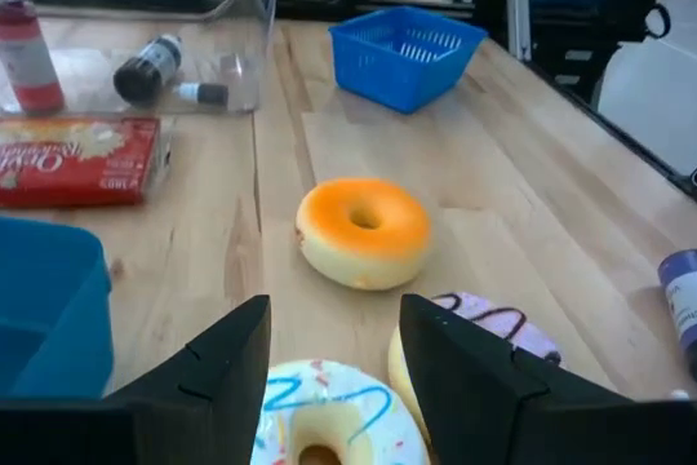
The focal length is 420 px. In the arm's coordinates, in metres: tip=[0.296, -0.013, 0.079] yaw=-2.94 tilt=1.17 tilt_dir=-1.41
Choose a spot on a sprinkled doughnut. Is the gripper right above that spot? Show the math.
Sprinkled doughnut: at (501, 320)
Going straight down, the gripper lands at: (310, 426)
Offset right in the picture ≈ 0.092 m
Offset up in the picture ≈ 0.053 m
Picture right, in the arm's axes = (cos(yaw), sin(yaw)) = (cos(-2.94), sin(-2.94)) = (-0.980, -0.200)
Picture up, in the arm's axes = (-sin(yaw), cos(yaw)) = (0.200, -0.980)
Move = offset right × picture right + offset up × picture up = 0.092 × (-0.980, -0.200) + 0.053 × (0.200, -0.980) = (-0.080, -0.070) m
Goal = tip + move = (0.296, -0.013) + (-0.080, -0.070) = (0.216, -0.083) m
Length of the move = √((-0.080)² + (-0.070)²) = 0.106 m
Lined up (within 0.02 m)? 0.106 ≥ 0.02, so no
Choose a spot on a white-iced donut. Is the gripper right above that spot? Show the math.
White-iced donut: at (332, 408)
Going straight down, the gripper lands at: (310, 426)
Offset right in the picture ≈ 0.008 m
Offset up in the picture ≈ 0.006 m
Picture right, in the arm's axes = (cos(yaw), sin(yaw)) = (cos(-2.94), sin(-2.94)) = (-0.980, -0.200)
Picture up, in the arm's axes = (-sin(yaw), cos(yaw)) = (0.200, -0.980)
Move = offset right × picture right + offset up × picture up = 0.008 × (-0.980, -0.200) + 0.006 × (0.200, -0.980) = (-0.007, -0.007) m
Goal = tip + move = (0.296, -0.013) + (-0.007, -0.007) = (0.289, -0.020) m
Length of the move = √((-0.007)² + (-0.007)²) = 0.010 m
Lined up (within 0.02 m)? 0.010 < 0.02, so yes
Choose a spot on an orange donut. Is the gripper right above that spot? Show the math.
Orange donut: at (367, 253)
Going straight down, the gripper lands at: (310, 426)
Offset right in the picture ≈ 0.032 m
Offset up in the picture ≈ 0.091 m
Picture right, in the arm's axes = (cos(yaw), sin(yaw)) = (cos(-2.94), sin(-2.94)) = (-0.980, -0.200)
Picture up, in the arm's axes = (-sin(yaw), cos(yaw)) = (0.200, -0.980)
Move = offset right × picture right + offset up × picture up = 0.032 × (-0.980, -0.200) + 0.091 × (0.200, -0.980) = (-0.013, -0.096) m
Goal = tip + move = (0.296, -0.013) + (-0.013, -0.096) = (0.283, -0.109) m
Length of the move = √((-0.013)² + (-0.096)²) = 0.097 m
Lined up (within 0.02 m)? 0.097 ≥ 0.02, so no
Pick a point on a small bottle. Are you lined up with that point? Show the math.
Small bottle: at (146, 71)
Going straight down, the gripper lands at: (310, 426)
Offset right in the picture ≈ -0.134 m
Offset up in the picture ≈ 0.277 m
Picture right, in the arm's axes = (cos(yaw), sin(yaw)) = (cos(-2.94), sin(-2.94)) = (-0.980, -0.200)
Picture up, in the arm's axes = (-sin(yaw), cos(yaw)) = (0.200, -0.980)
Move = offset right × picture right + offset up × picture up = -0.134 × (-0.980, -0.200) + 0.277 × (0.200, -0.980) = (0.187, -0.245) m
Goal = tip + move = (0.296, -0.013) + (0.187, -0.245) = (0.483, -0.258) m
Length of the move = √(0.187² + (-0.245)²) = 0.308 m
Lined up (within 0.02 m)? 0.308 ≥ 0.02, so no
